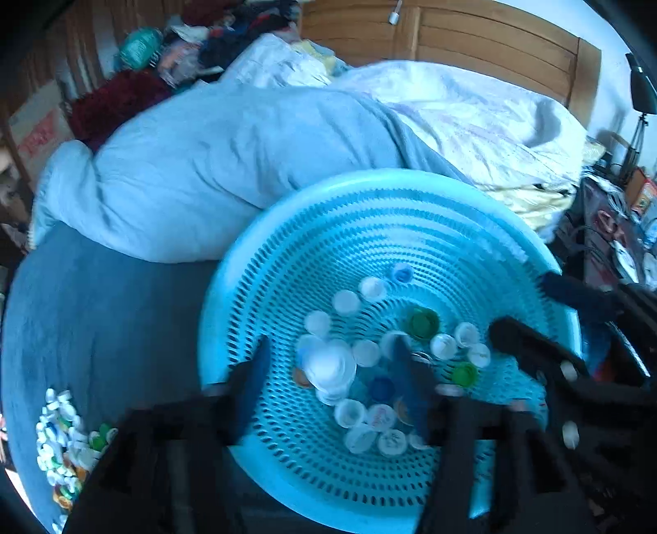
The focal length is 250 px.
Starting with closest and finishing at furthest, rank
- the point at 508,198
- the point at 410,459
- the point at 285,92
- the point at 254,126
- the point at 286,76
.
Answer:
the point at 410,459
the point at 508,198
the point at 254,126
the point at 285,92
the point at 286,76

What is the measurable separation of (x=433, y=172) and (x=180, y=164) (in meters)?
0.48

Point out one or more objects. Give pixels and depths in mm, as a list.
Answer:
- rumpled light-blue duvet [230,164]: 379 mm
- cyan perforated basket [263,263]: 252 mm
- white cap [331,370]: 257 mm

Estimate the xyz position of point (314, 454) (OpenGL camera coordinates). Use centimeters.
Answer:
(-1.3, -16.5, -19.2)

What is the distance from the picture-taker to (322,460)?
18.8 cm

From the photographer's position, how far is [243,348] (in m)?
0.22

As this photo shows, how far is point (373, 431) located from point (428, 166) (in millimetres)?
360

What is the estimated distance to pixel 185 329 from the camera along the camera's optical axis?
318 mm

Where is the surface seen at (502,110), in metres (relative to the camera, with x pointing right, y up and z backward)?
(0.440, 0.422, -0.414)

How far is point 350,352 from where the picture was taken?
273mm

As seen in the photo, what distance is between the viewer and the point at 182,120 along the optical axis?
619 mm

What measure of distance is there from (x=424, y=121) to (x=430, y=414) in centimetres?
49.5

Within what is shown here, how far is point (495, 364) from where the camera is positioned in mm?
239

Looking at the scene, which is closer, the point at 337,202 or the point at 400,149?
the point at 337,202

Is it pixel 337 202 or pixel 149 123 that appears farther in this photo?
pixel 149 123

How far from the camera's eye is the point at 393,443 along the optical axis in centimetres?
20.7

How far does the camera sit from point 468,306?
289 mm

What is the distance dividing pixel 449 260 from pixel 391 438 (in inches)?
8.91
